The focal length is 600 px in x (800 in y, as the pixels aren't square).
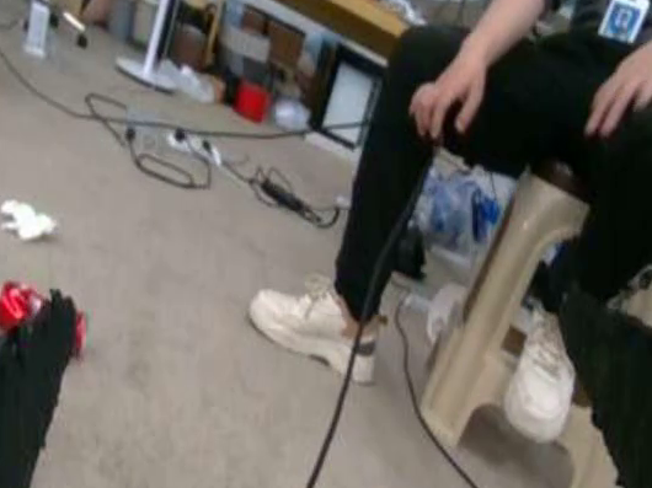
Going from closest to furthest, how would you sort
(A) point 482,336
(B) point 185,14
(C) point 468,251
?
(A) point 482,336 → (C) point 468,251 → (B) point 185,14

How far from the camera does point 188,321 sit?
113.1 cm

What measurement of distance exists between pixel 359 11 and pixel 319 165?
1010 mm

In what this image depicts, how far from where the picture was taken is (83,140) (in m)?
1.809

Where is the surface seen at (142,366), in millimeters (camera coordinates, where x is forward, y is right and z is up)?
(931, -297, -148)

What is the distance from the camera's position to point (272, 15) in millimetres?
4445

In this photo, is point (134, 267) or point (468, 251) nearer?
point (134, 267)

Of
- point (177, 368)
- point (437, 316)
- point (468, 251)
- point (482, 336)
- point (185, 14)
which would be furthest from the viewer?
point (185, 14)

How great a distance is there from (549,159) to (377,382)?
483 mm

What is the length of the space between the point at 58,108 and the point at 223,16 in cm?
205.3

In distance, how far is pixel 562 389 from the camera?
3.596 feet

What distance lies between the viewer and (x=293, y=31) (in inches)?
175.61

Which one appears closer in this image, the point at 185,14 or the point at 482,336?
the point at 482,336

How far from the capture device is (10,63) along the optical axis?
218.4cm

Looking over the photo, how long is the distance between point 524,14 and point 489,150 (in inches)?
7.93

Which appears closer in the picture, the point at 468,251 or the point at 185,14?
the point at 468,251

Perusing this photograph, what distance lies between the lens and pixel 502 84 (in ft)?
3.987

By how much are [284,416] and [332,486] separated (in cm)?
14.6

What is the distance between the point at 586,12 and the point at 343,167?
7.562ft

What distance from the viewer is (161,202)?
65.09 inches

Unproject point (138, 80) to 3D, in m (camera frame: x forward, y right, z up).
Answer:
(3.026, -0.959, 0.622)

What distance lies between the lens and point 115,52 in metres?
3.463

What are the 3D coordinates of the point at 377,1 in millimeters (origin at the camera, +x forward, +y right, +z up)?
(3936, 308, 1141)
